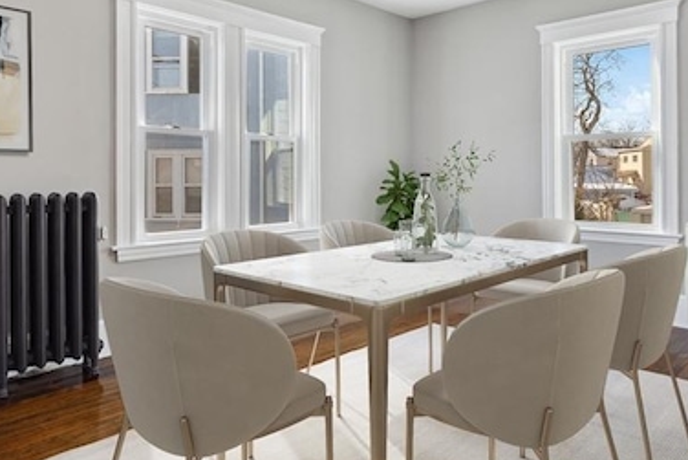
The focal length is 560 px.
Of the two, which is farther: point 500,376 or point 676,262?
point 676,262

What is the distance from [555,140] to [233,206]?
268 cm

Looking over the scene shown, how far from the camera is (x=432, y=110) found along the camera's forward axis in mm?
5502

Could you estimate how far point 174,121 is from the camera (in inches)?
161

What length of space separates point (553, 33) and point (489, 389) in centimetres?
385

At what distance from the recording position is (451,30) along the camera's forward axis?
207 inches

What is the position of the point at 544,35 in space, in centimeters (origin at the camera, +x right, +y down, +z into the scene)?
(172, -167, 447)

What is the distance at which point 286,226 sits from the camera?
481cm

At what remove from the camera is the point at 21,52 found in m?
3.38

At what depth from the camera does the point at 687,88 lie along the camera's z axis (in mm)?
3666

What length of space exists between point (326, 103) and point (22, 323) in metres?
2.75

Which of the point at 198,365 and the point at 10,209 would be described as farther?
the point at 10,209

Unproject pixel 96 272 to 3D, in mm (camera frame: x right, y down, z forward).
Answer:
(-1396, 220, 3521)

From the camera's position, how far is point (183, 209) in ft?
13.9

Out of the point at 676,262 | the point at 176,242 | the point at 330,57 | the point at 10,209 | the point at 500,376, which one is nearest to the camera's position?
the point at 500,376

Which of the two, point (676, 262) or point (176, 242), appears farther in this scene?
point (176, 242)

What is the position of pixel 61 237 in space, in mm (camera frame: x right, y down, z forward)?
(-1524, 18, 3372)

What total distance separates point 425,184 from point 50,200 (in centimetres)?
222

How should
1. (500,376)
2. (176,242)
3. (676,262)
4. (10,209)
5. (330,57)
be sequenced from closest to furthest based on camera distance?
(500,376) → (676,262) → (10,209) → (176,242) → (330,57)

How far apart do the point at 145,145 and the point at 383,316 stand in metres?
2.92

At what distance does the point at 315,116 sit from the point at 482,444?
3190mm

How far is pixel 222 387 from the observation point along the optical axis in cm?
150

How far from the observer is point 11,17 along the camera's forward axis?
131 inches
